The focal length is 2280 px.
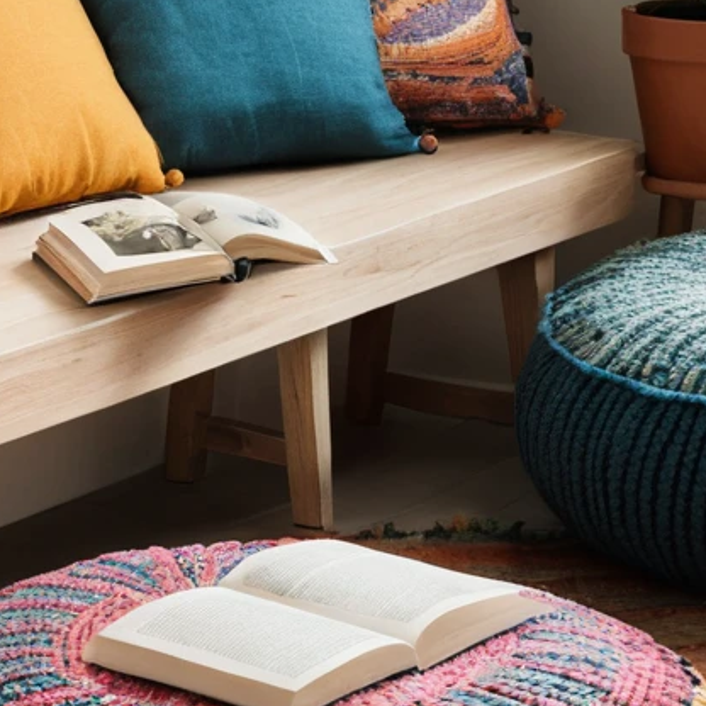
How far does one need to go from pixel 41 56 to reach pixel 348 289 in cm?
51

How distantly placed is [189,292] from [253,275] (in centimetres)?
12

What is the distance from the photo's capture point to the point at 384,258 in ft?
10.1

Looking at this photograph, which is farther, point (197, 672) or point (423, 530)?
point (423, 530)

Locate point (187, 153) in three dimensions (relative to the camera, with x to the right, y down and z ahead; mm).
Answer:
(-235, -283, 3243)

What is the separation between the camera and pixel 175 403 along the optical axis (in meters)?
3.51

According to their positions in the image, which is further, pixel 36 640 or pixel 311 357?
pixel 311 357

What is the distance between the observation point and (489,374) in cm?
410

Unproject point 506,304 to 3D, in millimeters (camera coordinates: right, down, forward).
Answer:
(239, -75, 3553)

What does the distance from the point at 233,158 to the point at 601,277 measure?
1.84 feet

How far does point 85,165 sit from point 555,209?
0.78 metres

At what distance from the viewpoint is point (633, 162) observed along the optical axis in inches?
143

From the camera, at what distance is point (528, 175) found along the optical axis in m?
3.41

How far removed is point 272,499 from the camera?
11.5 feet

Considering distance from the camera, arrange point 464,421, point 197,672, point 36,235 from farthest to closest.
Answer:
point 464,421, point 36,235, point 197,672

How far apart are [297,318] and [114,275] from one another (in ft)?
1.12

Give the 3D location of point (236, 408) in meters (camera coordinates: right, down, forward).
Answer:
(-0.19, 0.09, 3.79)

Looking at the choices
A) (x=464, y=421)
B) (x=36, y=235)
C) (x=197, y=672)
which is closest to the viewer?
(x=197, y=672)

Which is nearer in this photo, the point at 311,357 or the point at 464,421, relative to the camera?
the point at 311,357

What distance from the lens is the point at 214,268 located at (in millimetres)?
2814

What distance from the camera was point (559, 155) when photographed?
11.7 feet

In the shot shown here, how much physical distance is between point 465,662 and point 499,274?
153cm

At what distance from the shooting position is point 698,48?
139 inches
